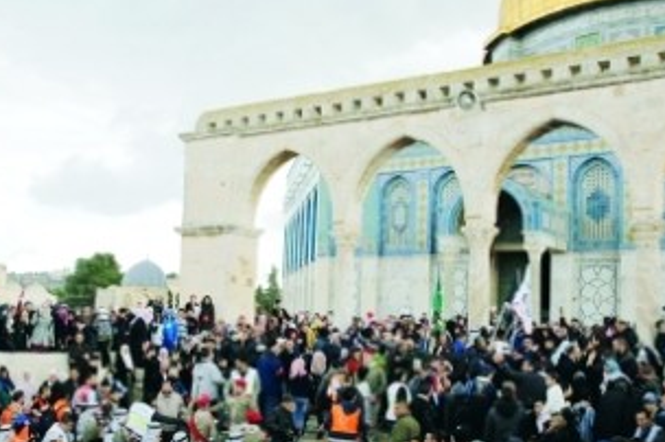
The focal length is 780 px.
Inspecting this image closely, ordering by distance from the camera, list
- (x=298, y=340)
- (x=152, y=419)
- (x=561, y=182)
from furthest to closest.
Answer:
(x=561, y=182) → (x=298, y=340) → (x=152, y=419)

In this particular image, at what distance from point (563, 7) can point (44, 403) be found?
1737cm

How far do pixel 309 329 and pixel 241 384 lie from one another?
293 cm

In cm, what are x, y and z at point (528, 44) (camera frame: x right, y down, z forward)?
(581, -523, 2348)

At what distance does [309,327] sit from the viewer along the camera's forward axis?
1312cm

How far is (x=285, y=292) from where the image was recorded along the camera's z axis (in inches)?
1365

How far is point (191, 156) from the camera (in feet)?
57.9

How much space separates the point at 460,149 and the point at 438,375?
270 inches

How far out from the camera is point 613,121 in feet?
43.7

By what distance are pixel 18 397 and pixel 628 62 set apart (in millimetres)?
11357

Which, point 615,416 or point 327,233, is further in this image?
point 327,233

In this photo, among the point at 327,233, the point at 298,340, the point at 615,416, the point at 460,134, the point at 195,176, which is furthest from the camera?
the point at 327,233

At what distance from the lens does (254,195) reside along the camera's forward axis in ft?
56.2

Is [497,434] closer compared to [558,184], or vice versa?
[497,434]

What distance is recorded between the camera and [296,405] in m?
10.5

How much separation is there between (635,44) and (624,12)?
9.13 metres

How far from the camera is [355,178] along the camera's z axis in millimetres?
15701

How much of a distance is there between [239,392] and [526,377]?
3723 mm

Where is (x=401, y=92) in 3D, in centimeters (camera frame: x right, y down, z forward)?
(135, -251, 1546)

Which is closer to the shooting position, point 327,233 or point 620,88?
point 620,88

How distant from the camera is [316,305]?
26.9m

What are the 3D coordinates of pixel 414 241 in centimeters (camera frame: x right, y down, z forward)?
(233, 61, 2227)

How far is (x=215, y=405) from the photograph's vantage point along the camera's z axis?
10.5m
